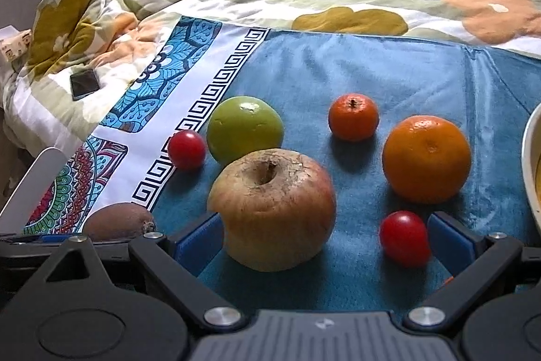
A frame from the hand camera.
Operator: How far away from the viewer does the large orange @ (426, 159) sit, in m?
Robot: approx. 0.199 metres
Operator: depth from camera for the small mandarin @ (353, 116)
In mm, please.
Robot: approx. 252 millimetres
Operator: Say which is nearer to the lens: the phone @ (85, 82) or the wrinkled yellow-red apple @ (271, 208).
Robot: the wrinkled yellow-red apple
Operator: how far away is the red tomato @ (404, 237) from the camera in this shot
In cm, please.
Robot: approx. 18.4 centimetres
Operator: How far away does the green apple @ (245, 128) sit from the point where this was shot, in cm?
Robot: approx. 23.2 centimetres
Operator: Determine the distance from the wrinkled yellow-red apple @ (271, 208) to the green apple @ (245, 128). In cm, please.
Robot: approx. 7.9 centimetres
